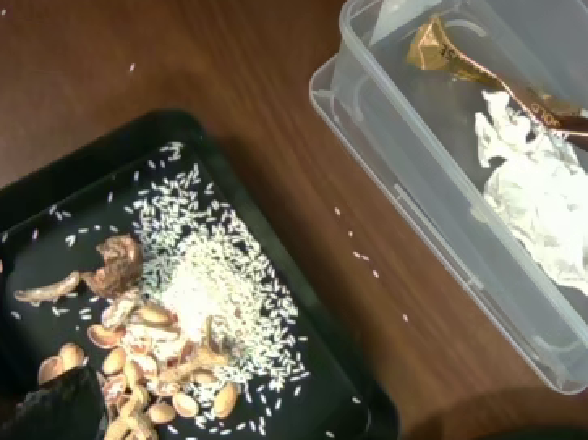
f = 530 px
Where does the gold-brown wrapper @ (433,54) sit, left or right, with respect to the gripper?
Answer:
right
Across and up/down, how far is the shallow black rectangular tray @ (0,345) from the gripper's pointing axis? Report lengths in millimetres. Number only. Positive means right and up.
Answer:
-227, -149
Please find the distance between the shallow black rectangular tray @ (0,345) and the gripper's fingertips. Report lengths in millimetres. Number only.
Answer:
328
